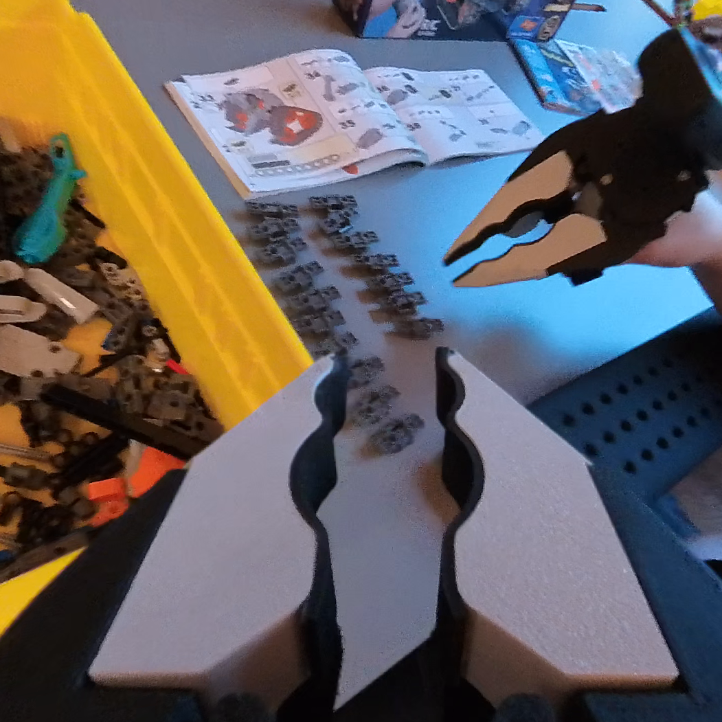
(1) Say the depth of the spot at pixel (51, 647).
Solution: 6.7 cm
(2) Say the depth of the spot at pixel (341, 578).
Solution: 28.0 cm
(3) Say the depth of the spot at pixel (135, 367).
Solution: 29.8 cm
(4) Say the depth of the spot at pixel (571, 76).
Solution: 71.6 cm
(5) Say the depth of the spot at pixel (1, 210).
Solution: 31.3 cm
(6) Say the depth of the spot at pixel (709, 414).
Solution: 41.1 cm
